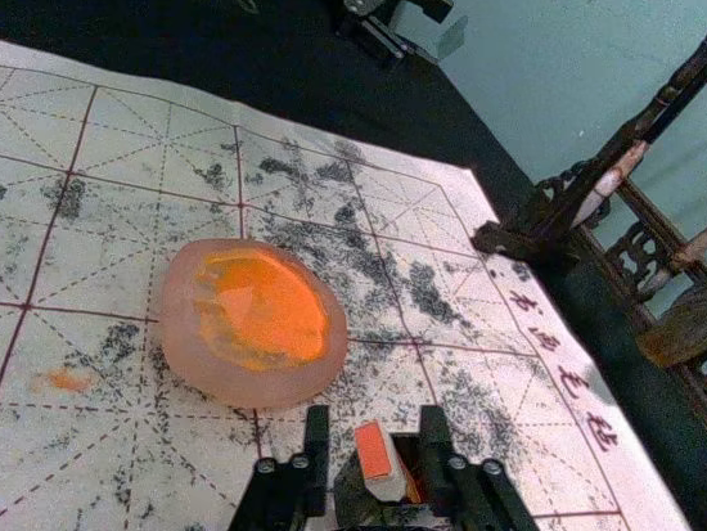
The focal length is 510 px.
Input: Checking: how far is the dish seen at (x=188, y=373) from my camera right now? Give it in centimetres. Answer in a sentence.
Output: It's about 21.6 cm away.
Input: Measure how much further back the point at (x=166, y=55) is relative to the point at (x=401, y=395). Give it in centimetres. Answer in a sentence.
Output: That's about 16.5 cm.
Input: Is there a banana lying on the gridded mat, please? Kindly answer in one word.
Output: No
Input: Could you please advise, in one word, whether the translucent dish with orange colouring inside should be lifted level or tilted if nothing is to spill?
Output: Level
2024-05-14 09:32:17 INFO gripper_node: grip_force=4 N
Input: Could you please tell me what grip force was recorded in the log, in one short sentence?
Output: The recorded grip force was 4 N.
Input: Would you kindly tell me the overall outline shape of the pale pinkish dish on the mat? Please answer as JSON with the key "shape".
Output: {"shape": "oval"}
